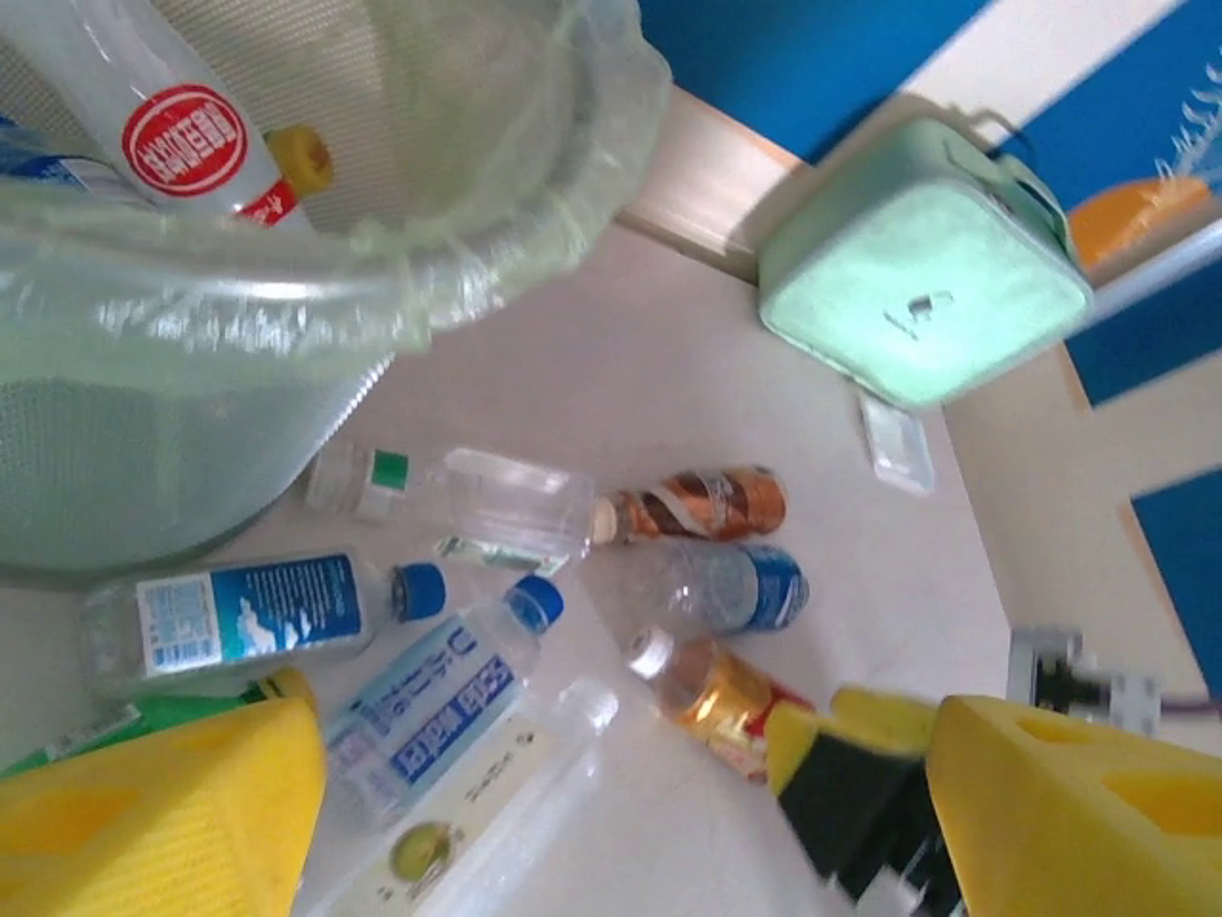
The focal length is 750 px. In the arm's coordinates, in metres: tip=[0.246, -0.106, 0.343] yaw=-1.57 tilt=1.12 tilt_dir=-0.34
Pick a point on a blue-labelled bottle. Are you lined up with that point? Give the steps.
Blue-labelled bottle: at (251, 612)
Going straight down, the gripper lands at: (196, 873)
Gap right in the picture: about -0.012 m (measured parallel to the ground, though from here the point appears right of the landing spot)
Gap up in the picture: about 0.099 m
Picture right, in the arm's axes = (cos(yaw), sin(yaw)) = (cos(-1.57), sin(-1.57)) = (0.001, -1.000)
Picture up, in the arm's axes = (-sin(yaw), cos(yaw)) = (1.000, 0.001)
Move = gap right * picture right + gap up * picture up = -0.012 * (0.001, -1.000) + 0.099 * (1.000, 0.001) = (0.099, 0.012) m
Goal = tip + move = (0.246, -0.106) + (0.099, 0.012) = (0.345, -0.094) m
Length of the move = sqrt(0.099^2 + 0.012^2) = 0.100 m
Lined up (within 0.02 m)? 0.100 >= 0.02, so no
